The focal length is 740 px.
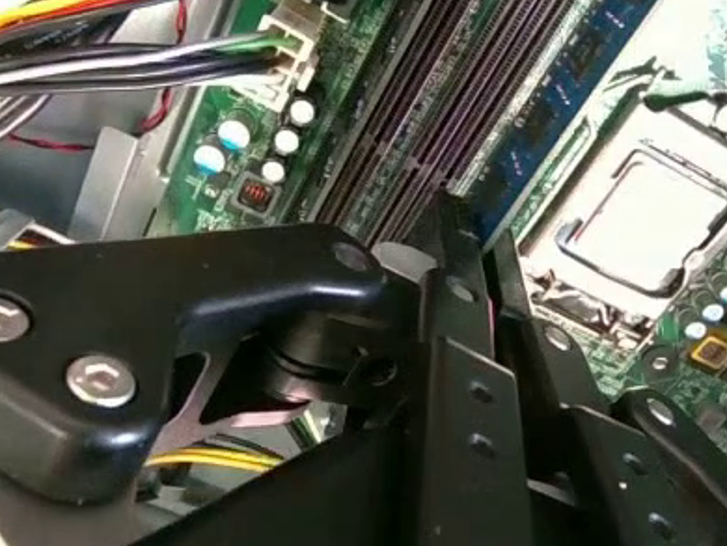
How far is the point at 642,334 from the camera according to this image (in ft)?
0.708

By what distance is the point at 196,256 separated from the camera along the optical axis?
10.0 cm

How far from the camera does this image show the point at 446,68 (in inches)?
6.99

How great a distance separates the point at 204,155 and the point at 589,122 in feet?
0.320

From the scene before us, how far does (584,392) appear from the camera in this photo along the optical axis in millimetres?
116

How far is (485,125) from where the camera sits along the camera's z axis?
0.184 m

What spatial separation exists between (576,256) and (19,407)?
16.2 cm

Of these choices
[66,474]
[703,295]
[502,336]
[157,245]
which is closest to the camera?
[66,474]

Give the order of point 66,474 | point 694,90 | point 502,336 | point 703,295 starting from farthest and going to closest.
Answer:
1. point 703,295
2. point 694,90
3. point 502,336
4. point 66,474

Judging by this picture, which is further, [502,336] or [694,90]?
[694,90]

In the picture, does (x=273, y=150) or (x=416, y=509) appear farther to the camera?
(x=273, y=150)

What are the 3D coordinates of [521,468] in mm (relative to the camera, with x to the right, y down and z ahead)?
(18, 23, 84)

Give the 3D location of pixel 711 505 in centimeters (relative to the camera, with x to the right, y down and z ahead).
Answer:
(5.2, 3.5, 10.5)

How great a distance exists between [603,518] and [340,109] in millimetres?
125

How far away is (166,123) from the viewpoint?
204 millimetres

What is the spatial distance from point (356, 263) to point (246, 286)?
0.077 ft

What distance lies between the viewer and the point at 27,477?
0.071 meters

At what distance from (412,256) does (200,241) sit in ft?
0.160

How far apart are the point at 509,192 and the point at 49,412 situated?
0.112 metres

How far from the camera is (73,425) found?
0.224 feet

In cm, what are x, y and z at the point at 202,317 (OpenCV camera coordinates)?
(-2.0, 0.6, 9.2)

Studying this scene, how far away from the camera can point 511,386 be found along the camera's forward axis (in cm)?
10.0

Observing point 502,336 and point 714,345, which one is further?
point 714,345
